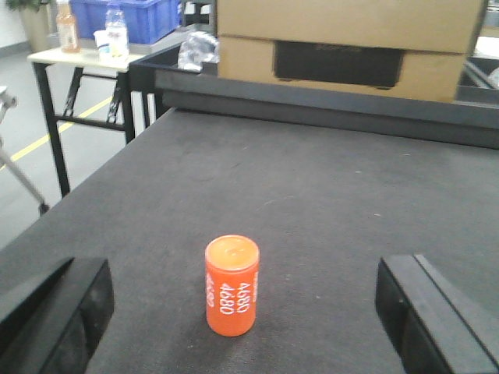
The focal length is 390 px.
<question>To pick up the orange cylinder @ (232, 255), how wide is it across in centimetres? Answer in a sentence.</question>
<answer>The true width of the orange cylinder @ (232, 255) is 4.3 centimetres.</answer>
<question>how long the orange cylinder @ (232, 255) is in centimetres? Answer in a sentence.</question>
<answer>The estimated length of the orange cylinder @ (232, 255) is 8.9 centimetres.</answer>
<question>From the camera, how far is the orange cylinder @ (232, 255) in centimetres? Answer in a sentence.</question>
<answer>The distance between the lens and the orange cylinder @ (232, 255) is 32.5 centimetres.</answer>
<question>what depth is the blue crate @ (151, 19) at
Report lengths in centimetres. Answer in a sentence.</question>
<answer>The distance between the camera and the blue crate @ (151, 19) comes out to 137.2 centimetres.</answer>
